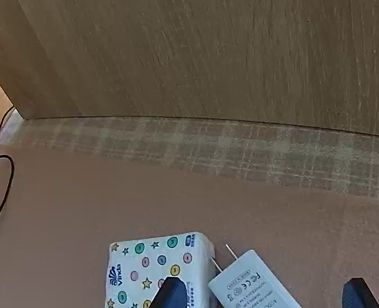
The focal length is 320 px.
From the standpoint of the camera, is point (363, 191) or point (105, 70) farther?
point (105, 70)

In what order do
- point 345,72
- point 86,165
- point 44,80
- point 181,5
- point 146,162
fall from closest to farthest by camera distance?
point 345,72
point 181,5
point 146,162
point 86,165
point 44,80

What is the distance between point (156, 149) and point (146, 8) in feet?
0.413

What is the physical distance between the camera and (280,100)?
228 mm

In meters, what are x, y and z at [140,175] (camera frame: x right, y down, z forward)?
(-0.043, 0.019, 0.280)

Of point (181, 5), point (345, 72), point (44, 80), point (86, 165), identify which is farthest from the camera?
point (44, 80)

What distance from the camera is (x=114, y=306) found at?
0.618 ft

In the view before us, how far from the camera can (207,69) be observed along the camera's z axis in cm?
23.9

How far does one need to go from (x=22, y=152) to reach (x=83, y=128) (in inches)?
5.07

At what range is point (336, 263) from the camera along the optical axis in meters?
0.169

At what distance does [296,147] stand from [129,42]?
161mm

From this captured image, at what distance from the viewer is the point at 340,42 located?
170 millimetres

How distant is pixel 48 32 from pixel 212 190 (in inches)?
9.15

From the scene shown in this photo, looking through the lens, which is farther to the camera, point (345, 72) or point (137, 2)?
point (137, 2)

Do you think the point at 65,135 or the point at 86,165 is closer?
the point at 86,165

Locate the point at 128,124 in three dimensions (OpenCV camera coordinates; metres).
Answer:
(-0.065, -0.032, 0.329)

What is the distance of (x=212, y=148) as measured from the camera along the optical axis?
0.862ft

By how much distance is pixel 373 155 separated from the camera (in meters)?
0.198

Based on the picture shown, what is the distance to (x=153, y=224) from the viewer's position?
0.245 meters

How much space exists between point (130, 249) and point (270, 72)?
0.155m

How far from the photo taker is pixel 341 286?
0.160 metres

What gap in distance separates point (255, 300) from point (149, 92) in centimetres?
20.4

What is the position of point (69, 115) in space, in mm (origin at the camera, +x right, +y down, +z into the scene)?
(-156, -53, 388)
